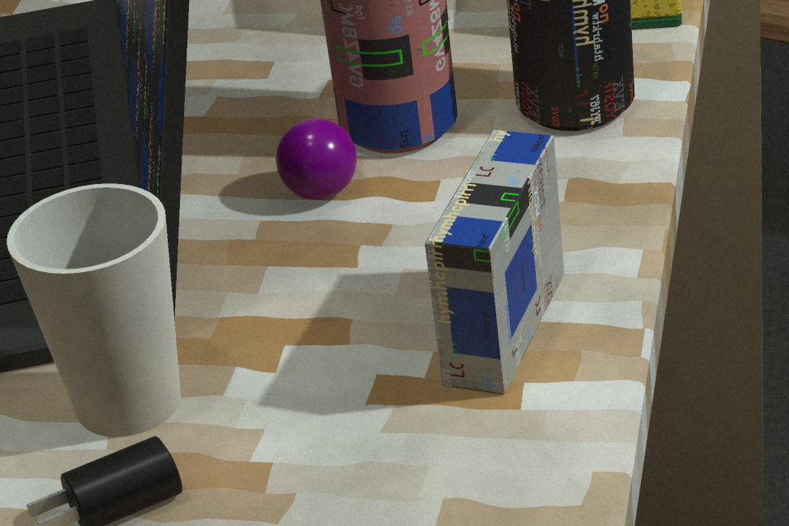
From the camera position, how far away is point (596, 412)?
81.8 centimetres

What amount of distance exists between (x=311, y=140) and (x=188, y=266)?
3.34 inches

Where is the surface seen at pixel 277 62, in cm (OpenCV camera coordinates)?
(-6.5, -11.1, 109.7)

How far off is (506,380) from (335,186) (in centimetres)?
17.0

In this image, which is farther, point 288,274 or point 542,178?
point 288,274

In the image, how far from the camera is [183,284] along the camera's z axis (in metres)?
0.928

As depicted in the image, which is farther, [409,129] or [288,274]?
[409,129]

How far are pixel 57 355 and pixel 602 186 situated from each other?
28.7cm

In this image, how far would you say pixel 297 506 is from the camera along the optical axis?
0.790 meters

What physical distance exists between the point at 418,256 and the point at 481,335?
0.375ft

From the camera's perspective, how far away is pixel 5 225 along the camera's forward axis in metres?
0.964

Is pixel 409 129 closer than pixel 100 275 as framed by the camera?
No

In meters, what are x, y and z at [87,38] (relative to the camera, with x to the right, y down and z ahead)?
(-0.174, -0.128, 1.121)

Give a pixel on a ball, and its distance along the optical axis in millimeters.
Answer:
(316, 159), 949 millimeters

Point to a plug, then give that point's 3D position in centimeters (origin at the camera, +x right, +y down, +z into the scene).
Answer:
(113,486), at (-11.2, 8.9, 78.3)

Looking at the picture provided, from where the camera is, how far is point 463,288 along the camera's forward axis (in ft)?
2.649

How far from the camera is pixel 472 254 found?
2.609ft

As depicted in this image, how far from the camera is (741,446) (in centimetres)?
181.5

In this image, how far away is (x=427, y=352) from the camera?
0.864 m
